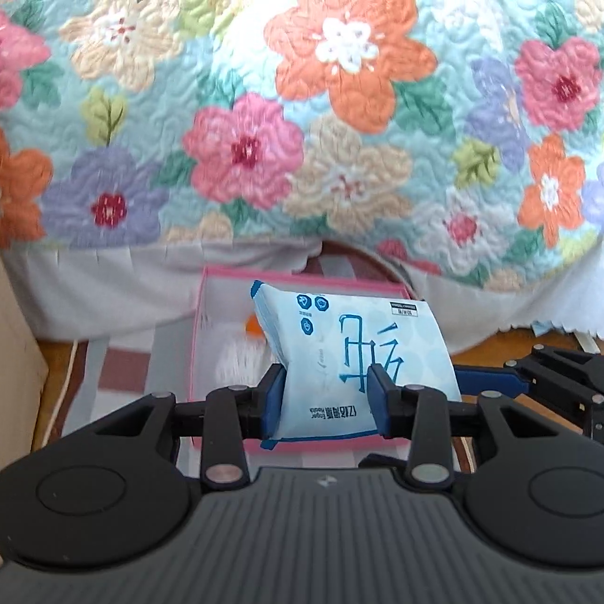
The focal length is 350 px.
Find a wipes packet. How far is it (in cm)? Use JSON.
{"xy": [349, 356], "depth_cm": 15.8}
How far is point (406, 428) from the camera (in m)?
0.101
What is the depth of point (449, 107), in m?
0.325
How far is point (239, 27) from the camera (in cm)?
31.1
